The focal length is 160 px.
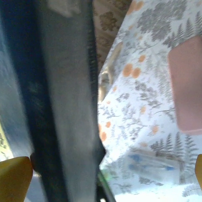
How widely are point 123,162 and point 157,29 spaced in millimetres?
330

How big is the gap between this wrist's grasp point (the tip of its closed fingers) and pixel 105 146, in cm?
37.9

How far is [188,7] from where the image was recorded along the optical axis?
0.33 metres

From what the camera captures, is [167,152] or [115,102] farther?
[115,102]

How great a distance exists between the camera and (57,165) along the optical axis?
0.312 feet

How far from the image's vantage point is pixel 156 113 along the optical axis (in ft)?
1.10

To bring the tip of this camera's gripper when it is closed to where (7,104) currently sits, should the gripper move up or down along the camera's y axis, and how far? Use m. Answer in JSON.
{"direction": "up", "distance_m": 0.034}

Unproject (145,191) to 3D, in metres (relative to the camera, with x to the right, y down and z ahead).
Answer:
(0.087, 0.178, 0.315)

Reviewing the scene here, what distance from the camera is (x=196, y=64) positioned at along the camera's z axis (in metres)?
0.25

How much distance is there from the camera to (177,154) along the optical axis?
277 millimetres

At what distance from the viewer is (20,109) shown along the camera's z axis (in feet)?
0.28

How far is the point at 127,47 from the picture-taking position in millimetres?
482

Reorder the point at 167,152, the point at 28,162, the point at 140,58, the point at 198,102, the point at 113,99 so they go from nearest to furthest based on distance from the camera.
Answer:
the point at 28,162 < the point at 198,102 < the point at 167,152 < the point at 140,58 < the point at 113,99

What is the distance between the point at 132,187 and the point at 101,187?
116 mm

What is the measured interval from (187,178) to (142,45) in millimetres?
322

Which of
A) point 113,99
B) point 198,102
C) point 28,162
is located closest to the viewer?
point 28,162

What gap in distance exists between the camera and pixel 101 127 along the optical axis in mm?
499

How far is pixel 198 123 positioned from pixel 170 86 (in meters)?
0.11

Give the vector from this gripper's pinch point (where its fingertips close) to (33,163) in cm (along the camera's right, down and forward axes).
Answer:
(-4.6, 0.1, 0.4)

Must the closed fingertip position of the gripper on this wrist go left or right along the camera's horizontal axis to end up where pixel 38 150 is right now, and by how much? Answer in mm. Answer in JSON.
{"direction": "left", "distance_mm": 41}

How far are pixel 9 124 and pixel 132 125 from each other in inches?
12.42

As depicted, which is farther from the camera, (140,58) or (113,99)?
(113,99)

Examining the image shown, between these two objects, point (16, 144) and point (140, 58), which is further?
point (140, 58)

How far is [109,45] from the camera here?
2.076 feet

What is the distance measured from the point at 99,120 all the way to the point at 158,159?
0.25 metres

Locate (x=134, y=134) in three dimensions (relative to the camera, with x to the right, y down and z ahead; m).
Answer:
(0.078, 0.076, 0.377)

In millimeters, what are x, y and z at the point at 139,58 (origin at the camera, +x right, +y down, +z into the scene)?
(100, -111, 424)
